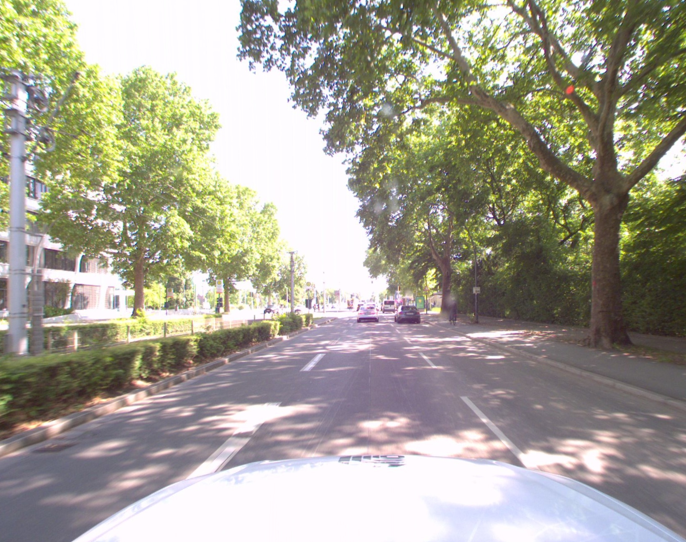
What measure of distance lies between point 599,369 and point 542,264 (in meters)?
16.0

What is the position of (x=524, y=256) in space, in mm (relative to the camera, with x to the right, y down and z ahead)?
(10912, -789, 23856)

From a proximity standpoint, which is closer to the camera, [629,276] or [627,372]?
[627,372]

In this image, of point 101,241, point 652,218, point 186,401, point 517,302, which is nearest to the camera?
point 186,401

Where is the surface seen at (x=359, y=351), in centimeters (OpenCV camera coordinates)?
(55, 260, 1305)

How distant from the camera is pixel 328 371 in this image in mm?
9146

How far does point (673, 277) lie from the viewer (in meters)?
13.0

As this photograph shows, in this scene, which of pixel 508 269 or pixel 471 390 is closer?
pixel 471 390

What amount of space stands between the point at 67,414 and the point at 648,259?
676 inches

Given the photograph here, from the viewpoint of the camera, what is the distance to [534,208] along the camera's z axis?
24784 mm

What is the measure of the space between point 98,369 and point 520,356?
1046 cm

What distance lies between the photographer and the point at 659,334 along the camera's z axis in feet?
47.5

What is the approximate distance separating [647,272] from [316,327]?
20.1m

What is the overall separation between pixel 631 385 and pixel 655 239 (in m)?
10.0

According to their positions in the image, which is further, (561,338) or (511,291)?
(511,291)

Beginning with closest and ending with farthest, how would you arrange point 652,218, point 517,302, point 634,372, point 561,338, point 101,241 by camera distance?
point 634,372 < point 652,218 < point 561,338 < point 517,302 < point 101,241

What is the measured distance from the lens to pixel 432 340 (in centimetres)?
1685

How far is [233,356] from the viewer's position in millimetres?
12253

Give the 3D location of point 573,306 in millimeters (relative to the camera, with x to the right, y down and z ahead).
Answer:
(12568, 1939, 21322)

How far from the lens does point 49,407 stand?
19.5ft

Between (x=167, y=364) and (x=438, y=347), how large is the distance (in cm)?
892

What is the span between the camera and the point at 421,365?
32.3 ft

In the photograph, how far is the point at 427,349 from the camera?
1343cm
